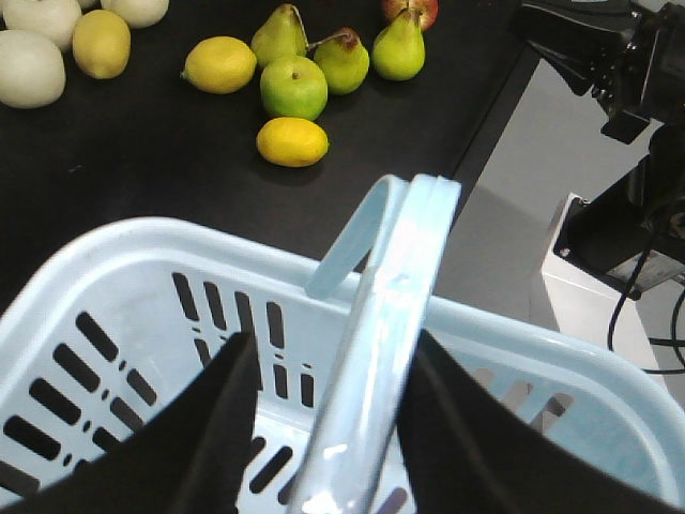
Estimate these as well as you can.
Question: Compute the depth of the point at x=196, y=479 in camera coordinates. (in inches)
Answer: 2.6 in, roughly.

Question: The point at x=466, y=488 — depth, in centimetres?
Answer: Approximately 7.3 cm.

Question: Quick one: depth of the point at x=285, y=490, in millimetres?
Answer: Estimated at 345 mm.

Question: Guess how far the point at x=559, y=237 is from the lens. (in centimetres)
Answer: Depth: 49.1 cm.

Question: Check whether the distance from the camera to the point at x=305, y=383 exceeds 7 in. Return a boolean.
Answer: True

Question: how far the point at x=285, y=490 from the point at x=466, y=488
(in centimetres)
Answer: About 30.6 cm.

